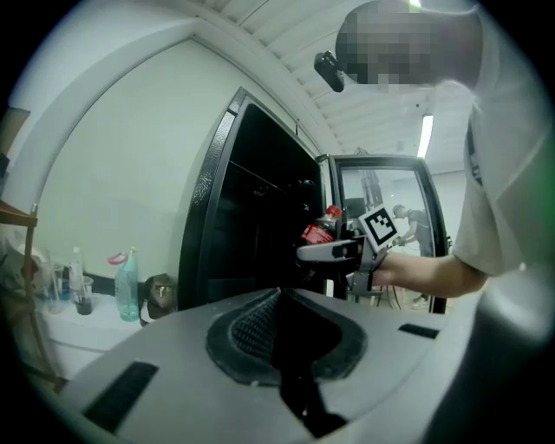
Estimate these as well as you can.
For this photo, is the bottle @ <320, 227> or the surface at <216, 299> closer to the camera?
the bottle @ <320, 227>
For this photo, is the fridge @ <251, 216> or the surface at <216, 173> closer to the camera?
the surface at <216, 173>
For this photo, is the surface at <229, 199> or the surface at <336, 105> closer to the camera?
the surface at <229, 199>
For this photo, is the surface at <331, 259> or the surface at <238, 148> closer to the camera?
the surface at <331, 259>
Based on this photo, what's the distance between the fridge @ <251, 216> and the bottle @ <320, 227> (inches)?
about 14.8 inches
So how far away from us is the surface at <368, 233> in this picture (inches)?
about 7.3 inches
